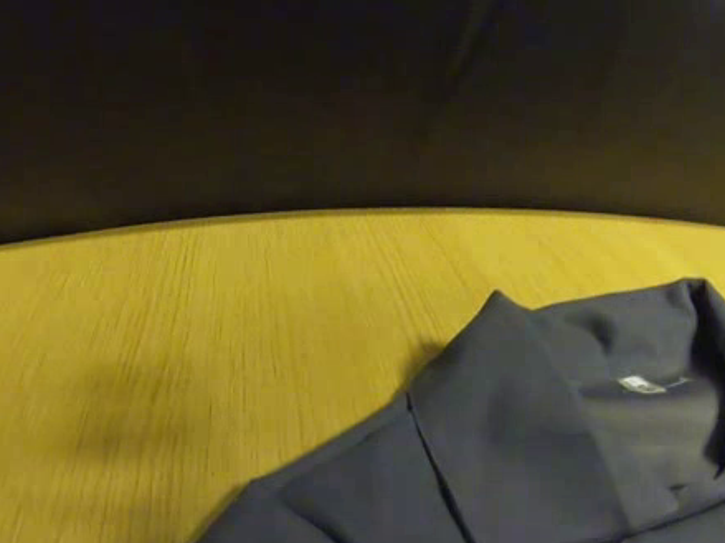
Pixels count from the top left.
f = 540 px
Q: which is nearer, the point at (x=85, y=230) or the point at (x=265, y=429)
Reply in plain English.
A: Going with the point at (x=265, y=429).
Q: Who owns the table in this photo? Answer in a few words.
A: Can't tell from the photo.
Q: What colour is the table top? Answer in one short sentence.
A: The table top is a yellowish light brown.
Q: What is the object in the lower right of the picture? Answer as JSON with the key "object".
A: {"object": "collared garment"}
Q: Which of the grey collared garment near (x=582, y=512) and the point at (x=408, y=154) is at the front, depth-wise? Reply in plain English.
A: The grey collared garment near (x=582, y=512), by the look of it.
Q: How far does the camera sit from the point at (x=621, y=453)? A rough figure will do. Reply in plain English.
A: 0.19 m.
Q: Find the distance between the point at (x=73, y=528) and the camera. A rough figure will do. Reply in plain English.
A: 0.14 m.
